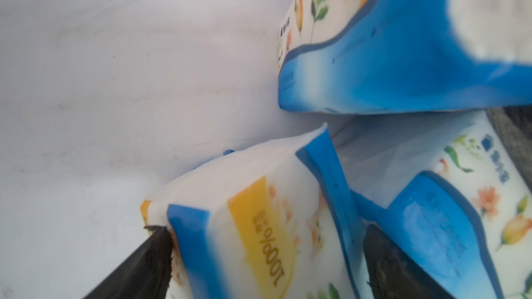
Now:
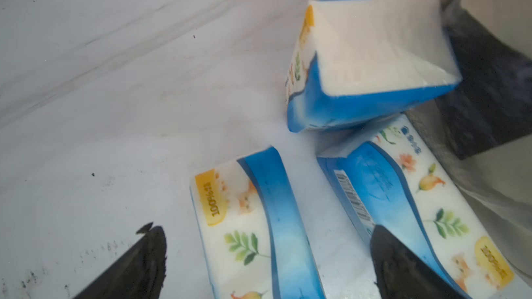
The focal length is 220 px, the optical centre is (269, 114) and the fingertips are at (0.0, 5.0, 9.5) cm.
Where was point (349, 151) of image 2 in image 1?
[394, 193]
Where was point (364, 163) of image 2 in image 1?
[422, 216]
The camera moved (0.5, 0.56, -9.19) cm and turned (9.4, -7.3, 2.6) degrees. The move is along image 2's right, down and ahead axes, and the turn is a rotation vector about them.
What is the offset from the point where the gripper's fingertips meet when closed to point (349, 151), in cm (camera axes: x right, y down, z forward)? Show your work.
Same point in image 1: (394, 193)
Lens distortion: small
With the camera's turn undone = (394, 193) rotated by (-9.4, 7.3, -2.6) degrees = (452, 239)
Disparity in x = 452 - 349 = 103 px
Pixels from centre = 452 - 269 = 183 px
Depth = (focal length * move right - pixels from centre * move ahead) / disparity = (220 * 0.5 - 183 * (-9.19)) / 103 = (110 - (-1681.77)) / 103 = 1791.77 / 103 = 17.4 cm
Right of the camera ≈ 6.3 cm
Down from the camera ≈ 2.7 cm
Offset = (right, down, depth) - fingertips = (6.3, 2.7, 17.4) - (0.0, 5.0, 9.5) = (6.3, -2.3, 7.9) cm
Is that point where the fingertips would close? no
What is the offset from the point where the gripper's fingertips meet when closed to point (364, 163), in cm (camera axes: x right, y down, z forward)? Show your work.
Same point in image 1: (422, 216)
Lens distortion: small
With the camera's turn undone = (422, 216) rotated by (-9.4, 7.3, -2.6) degrees = (494, 270)
Disparity in x = 494 - 364 = 130 px
Pixels from centre = 494 - 269 = 225 px
Depth = (focal length * move right - pixels from centre * move ahead) / disparity = (220 * 0.5 - 225 * (-9.19)) / 130 = (110 - (-2067.75)) / 130 = 2177.75 / 130 = 16.8 cm
Right of the camera ≈ 7.3 cm
Down from the camera ≈ 3.5 cm
Offset = (right, down, depth) - fingertips = (7.3, 3.5, 16.8) - (0.0, 5.0, 9.5) = (7.3, -1.5, 7.3) cm
Is that point where the fingertips would close? no
